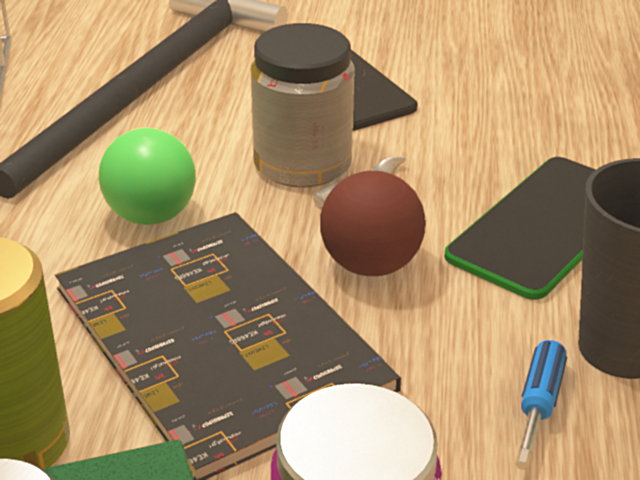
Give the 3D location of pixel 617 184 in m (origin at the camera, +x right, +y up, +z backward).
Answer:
(0.173, 0.032, -0.673)

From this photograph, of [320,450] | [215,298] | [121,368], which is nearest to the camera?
[320,450]

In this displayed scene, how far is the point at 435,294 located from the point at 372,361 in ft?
0.294

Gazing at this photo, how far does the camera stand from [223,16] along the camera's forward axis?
1.032 m

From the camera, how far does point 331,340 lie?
69.3cm

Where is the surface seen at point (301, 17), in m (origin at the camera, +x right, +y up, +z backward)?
(-0.017, 0.207, -1.075)

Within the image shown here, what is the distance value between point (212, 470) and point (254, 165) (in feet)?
1.006

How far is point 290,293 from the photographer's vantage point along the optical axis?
0.729 metres

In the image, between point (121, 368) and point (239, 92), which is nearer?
point (121, 368)

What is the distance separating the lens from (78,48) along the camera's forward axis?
40.19 inches

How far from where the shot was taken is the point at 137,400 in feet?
2.185

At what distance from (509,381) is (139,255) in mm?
254

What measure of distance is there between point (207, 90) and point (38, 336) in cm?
42.7

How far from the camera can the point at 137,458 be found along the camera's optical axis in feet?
1.899

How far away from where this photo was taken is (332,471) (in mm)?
478

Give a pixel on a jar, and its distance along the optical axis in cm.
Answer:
(302, 104), 79.8 cm

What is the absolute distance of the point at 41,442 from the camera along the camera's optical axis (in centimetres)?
60.6

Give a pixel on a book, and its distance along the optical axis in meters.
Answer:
(217, 338), 0.694 meters

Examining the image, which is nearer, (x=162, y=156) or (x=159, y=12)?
(x=162, y=156)
